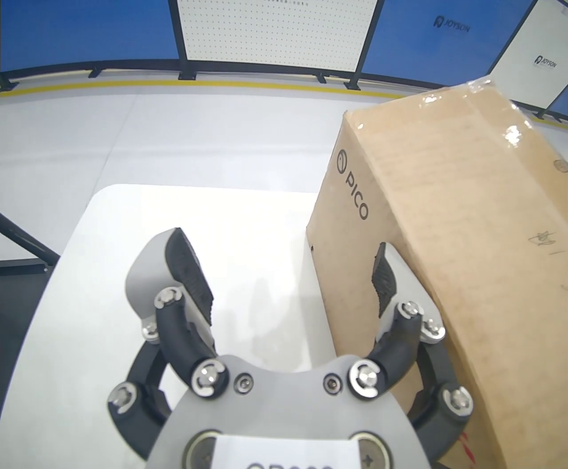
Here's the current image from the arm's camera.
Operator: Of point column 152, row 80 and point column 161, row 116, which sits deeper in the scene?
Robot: point column 152, row 80
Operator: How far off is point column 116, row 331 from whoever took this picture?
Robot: approx. 0.21 metres
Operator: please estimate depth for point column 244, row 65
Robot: approx. 1.73 metres
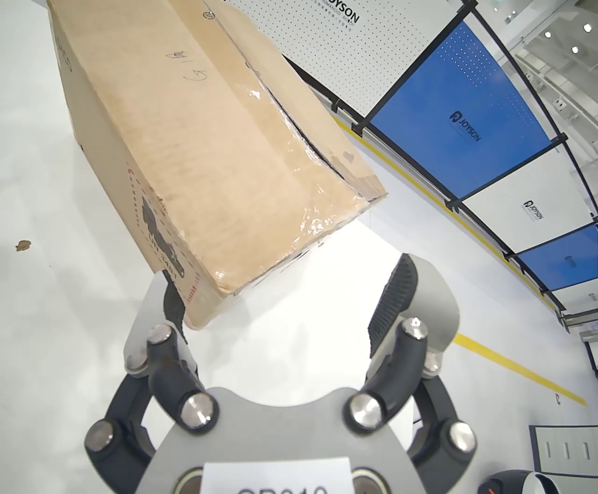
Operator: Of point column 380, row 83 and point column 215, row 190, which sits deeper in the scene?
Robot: point column 380, row 83
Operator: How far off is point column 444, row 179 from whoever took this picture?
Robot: approx. 2.46 metres
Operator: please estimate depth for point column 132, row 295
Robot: approx. 0.24 metres
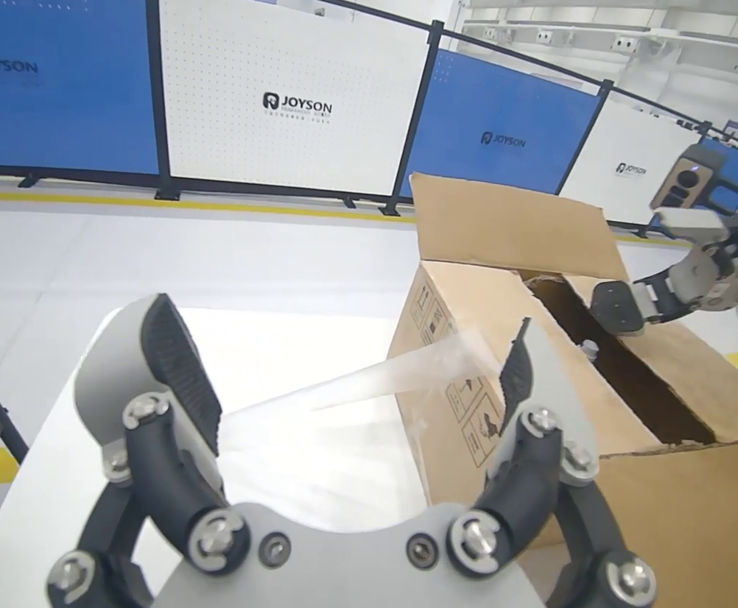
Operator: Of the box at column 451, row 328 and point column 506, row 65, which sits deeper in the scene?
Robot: point column 506, row 65
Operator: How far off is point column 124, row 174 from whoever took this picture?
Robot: approx. 1.91 metres
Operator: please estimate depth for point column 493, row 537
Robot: approx. 0.06 metres
